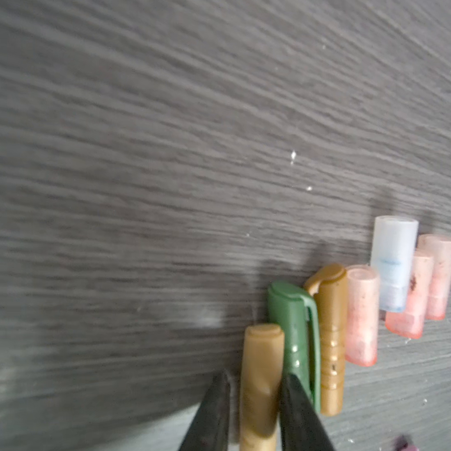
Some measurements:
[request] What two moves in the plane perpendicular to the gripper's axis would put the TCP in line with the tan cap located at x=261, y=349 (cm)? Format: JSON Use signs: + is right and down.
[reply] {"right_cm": 0.3, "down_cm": -1.9}
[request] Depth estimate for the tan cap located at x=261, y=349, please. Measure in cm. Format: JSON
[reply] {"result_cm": 8.6}
